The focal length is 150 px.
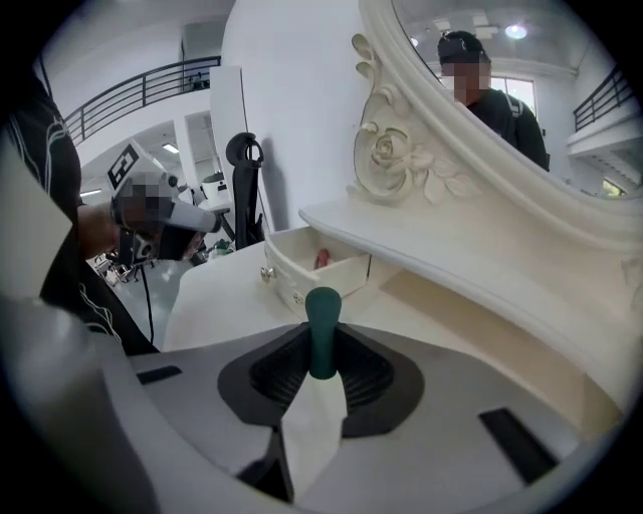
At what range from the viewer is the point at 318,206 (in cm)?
29.1

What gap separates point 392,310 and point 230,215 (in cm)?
130.5

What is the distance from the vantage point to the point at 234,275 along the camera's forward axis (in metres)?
0.28

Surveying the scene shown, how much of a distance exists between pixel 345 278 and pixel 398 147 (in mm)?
202

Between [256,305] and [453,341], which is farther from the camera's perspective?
[256,305]

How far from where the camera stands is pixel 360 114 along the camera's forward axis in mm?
252

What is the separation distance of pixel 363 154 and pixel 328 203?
0.12 meters

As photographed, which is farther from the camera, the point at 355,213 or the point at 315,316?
the point at 355,213

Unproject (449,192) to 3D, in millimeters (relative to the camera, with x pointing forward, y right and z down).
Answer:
(161, 171, -81)

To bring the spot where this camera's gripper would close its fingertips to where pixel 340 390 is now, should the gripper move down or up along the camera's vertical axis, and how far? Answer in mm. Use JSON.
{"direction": "down", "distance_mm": 73}

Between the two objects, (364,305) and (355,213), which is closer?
(364,305)

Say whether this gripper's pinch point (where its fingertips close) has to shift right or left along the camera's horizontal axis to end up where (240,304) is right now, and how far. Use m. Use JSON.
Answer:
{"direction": "left", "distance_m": 0.123}

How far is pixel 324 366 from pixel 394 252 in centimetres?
11.6

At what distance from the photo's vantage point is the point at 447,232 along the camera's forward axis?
0.18 meters

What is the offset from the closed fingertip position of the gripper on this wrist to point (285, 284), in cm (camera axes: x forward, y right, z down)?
(7.3, -3.9, -1.3)

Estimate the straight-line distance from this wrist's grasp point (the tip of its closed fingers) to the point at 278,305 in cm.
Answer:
12.2

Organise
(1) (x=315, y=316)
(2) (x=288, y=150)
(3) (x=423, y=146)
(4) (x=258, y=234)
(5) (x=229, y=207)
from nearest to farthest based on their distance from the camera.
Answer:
(1) (x=315, y=316) < (3) (x=423, y=146) < (2) (x=288, y=150) < (4) (x=258, y=234) < (5) (x=229, y=207)

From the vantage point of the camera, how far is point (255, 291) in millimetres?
238

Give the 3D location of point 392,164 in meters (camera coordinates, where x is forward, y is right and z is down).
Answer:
(0.198, 0.104, -0.133)

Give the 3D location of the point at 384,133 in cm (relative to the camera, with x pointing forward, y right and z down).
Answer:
(19.9, 9.9, -19.3)

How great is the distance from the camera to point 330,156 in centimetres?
38.1

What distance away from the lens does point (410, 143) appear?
0.17 metres

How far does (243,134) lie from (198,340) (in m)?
0.83

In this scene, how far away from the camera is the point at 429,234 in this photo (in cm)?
16.9

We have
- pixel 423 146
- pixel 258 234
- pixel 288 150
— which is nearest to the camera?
pixel 423 146

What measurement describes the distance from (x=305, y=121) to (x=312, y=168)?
0.523ft

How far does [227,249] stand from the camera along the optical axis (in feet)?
2.86
